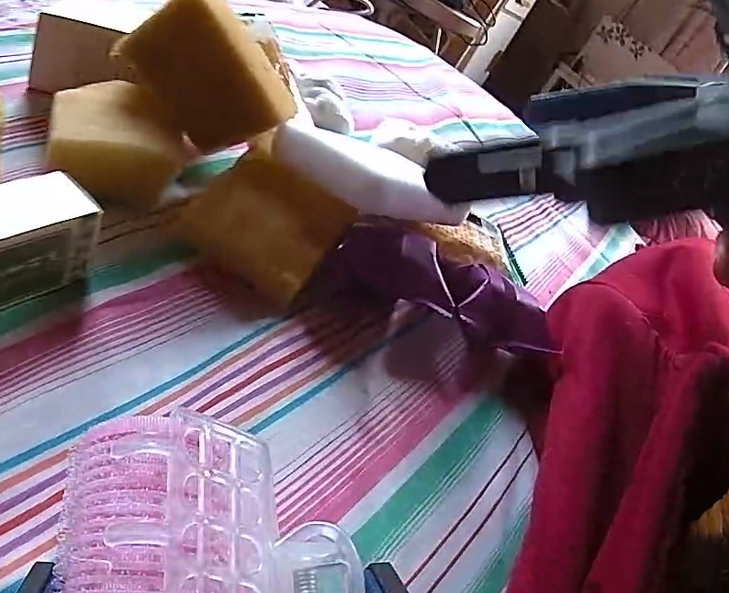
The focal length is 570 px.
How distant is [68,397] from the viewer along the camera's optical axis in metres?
0.15

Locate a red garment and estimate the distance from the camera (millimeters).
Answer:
(646, 423), 231 millimeters

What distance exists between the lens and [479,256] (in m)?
0.31

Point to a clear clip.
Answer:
[178, 588]

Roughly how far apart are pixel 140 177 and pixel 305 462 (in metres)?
0.13

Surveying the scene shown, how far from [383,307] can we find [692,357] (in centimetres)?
14.6

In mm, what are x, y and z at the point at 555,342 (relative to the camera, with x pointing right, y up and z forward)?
(98, -19, 276)

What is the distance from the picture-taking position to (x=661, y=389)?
23.7 centimetres

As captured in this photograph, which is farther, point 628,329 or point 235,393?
point 628,329

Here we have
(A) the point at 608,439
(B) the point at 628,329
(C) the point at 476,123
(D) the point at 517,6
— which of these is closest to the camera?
(A) the point at 608,439

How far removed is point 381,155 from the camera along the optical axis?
25.3 cm

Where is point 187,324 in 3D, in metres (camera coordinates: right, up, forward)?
(-0.064, -0.009, 0.197)

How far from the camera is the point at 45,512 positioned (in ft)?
0.40

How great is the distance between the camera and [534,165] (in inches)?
6.35

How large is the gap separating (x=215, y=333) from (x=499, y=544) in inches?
5.36

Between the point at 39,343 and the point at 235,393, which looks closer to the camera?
the point at 39,343

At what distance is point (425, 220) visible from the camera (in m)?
0.26

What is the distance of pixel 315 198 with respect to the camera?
23.2cm

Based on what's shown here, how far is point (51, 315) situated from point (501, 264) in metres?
0.23
